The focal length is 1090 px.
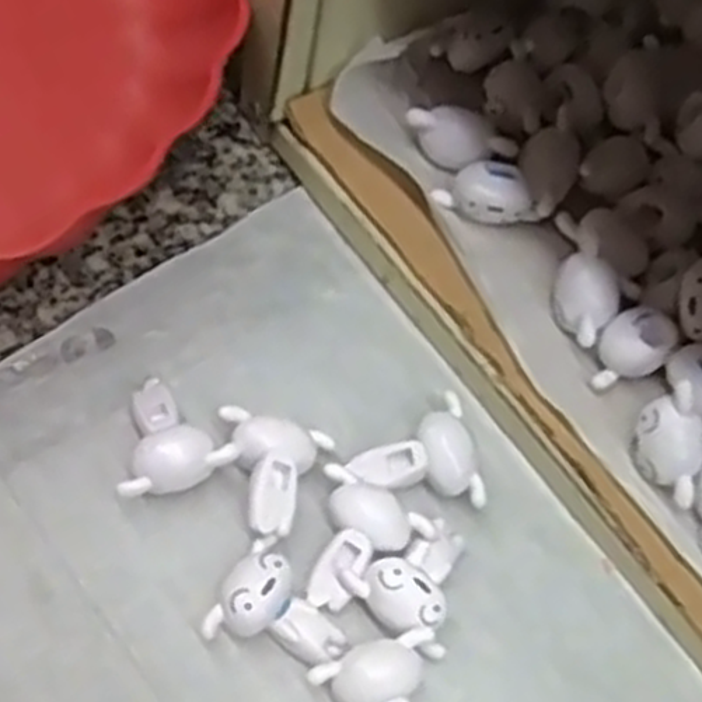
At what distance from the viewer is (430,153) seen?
1.126 ft

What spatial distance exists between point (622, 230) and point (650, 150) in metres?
0.033

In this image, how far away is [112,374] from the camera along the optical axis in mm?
317

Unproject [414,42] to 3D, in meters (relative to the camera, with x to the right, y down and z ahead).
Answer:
(0.019, -0.097, 0.357)

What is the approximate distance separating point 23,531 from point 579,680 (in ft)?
0.515

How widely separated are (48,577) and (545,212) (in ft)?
0.600

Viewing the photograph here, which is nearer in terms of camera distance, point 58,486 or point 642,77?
point 58,486

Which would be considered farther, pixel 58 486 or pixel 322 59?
pixel 322 59

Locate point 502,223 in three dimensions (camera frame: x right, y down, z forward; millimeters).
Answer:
(45, -38, 338)

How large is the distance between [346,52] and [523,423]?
12.3cm

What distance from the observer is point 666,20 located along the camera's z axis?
0.365 meters

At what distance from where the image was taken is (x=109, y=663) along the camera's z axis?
0.274 m

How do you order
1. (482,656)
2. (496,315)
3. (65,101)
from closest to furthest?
(482,656) < (496,315) < (65,101)

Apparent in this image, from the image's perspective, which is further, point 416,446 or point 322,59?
point 322,59

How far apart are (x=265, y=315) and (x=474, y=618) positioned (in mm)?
110

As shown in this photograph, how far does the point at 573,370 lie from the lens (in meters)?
0.321

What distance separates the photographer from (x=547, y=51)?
36.4 cm

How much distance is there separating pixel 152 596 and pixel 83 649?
0.89 inches

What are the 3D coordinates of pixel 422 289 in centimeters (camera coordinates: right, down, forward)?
(2.1, -1.8, 33.2)

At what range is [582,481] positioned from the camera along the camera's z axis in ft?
1.008

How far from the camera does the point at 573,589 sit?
30.6 cm

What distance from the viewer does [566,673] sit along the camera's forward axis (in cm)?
29.4

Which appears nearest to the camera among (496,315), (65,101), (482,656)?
(482,656)
